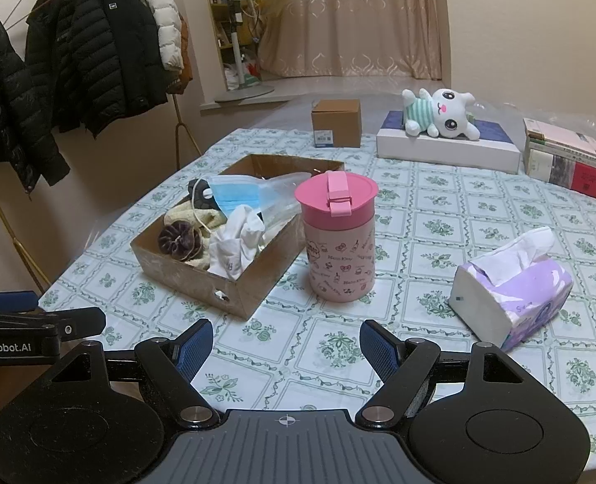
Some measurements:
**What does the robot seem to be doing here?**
Possibly getting ready to pick something up from the table

**What's the depth of the blue face mask @ [236, 196] in this frame? (in millimeters) Roughly is fine. Answer in a sentence.**
From the lens, the blue face mask @ [236, 196] is about 467 mm away.

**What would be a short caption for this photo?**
Robot gripper facing a cluttered table

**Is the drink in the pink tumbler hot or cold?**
Can't tell from the photo, or even whether it holds a drink

**what's the gap in depth from the spot @ [238, 242] to the coat rack @ [19, 245]
(in millimeters) Roughly is fine. Answer in a sentence.**
Relative to the spot @ [238, 242], the coat rack @ [19, 245] is further back by 445 mm.

